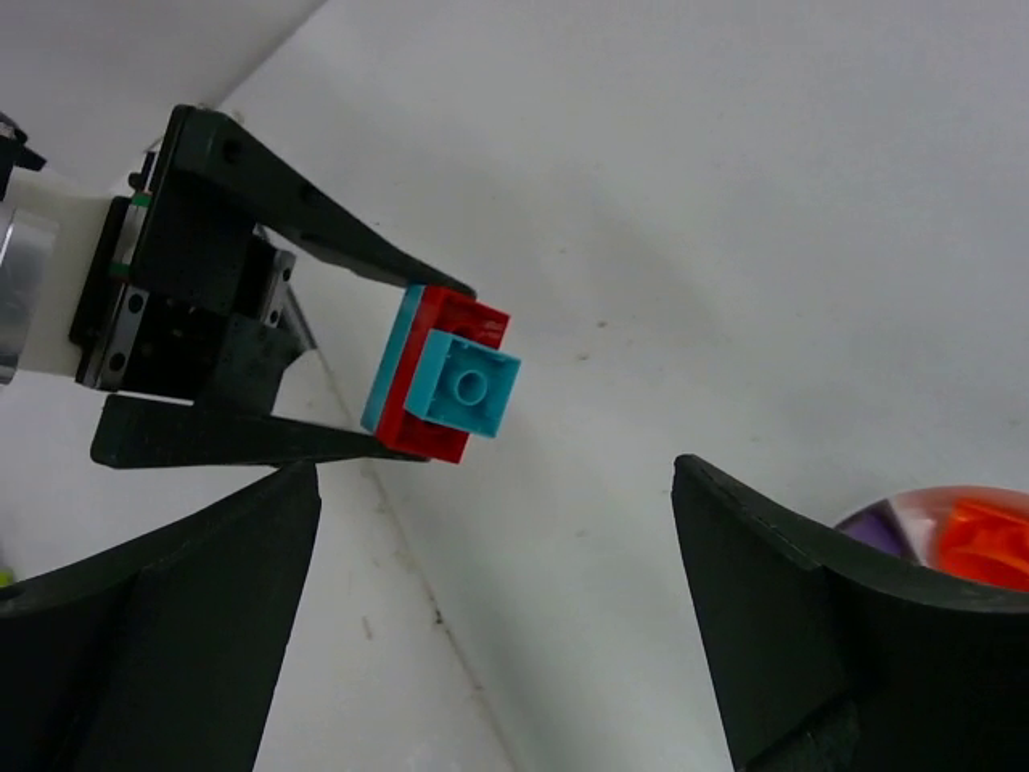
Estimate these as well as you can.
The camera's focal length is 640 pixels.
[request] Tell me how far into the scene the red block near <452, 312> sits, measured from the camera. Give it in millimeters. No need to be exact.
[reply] 246
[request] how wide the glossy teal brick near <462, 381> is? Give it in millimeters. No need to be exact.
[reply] 35
